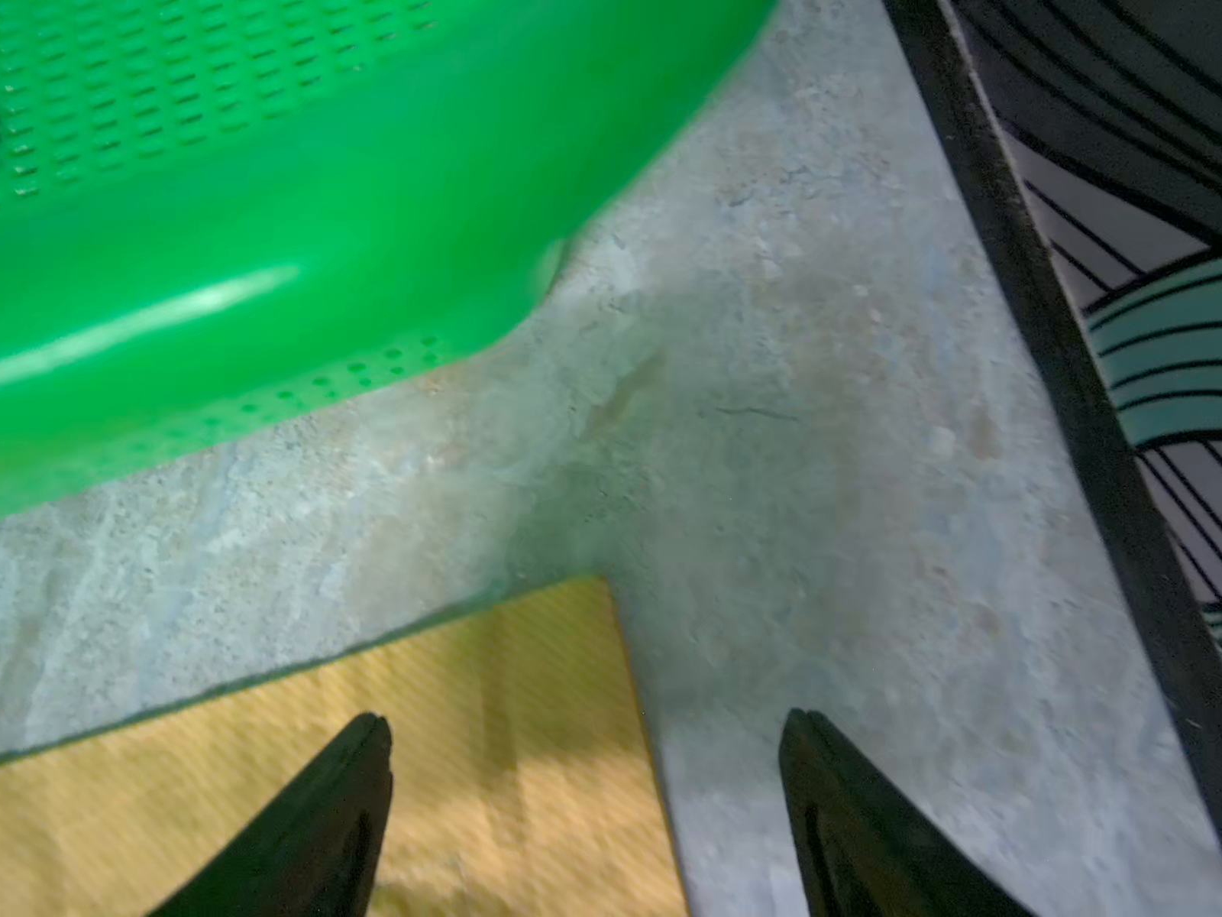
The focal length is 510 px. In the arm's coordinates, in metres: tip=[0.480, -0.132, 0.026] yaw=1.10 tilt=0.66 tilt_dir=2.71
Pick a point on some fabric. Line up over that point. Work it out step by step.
Fabric: at (528, 826)
Spot straight below the gripper: (579, 714)
Gap right in the image ≈ -0.011 m
Gap up in the image ≈ -0.022 m
Image right, in the arm's axes = (cos(yaw), sin(yaw)) = (cos(1.10), sin(1.10)) = (0.454, 0.891)
Image up, in the arm's axes = (-sin(yaw), cos(yaw)) = (-0.891, 0.454)
Move = gap right · image right + gap up · image up = -0.011 · (0.454, 0.891) + (-0.022) · (-0.891, 0.454) = (0.015, -0.020) m
Goal = tip + move = (0.480, -0.132) + (0.015, -0.020) = (0.495, -0.152) m
Distance to move = √(0.015² + (-0.020)²) = 0.025 m
Already lined up (within 0.02 m)? 0.025 ≥ 0.02, so no
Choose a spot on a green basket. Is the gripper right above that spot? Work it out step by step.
Green basket: at (75, 138)
Spot straight below the gripper: (579, 714)
Gap right in the image ≈ -0.138 m
Gap up in the image ≈ 0.137 m
Image right, in the arm's axes = (cos(yaw), sin(yaw)) = (cos(1.10), sin(1.10)) = (0.454, 0.891)
Image up, in the arm's axes = (-sin(yaw), cos(yaw)) = (-0.891, 0.454)
Move = gap right · image right + gap up · image up = -0.138 · (0.454, 0.891) + 0.137 · (-0.891, 0.454) = (-0.185, -0.061) m
Goal = tip + move = (0.480, -0.132) + (-0.185, -0.061) = (0.295, -0.193) m
Distance to move = √((-0.185)² + (-0.061)²) = 0.195 m
Lined up (within 0.02 m)? 0.195 ≥ 0.02, so no
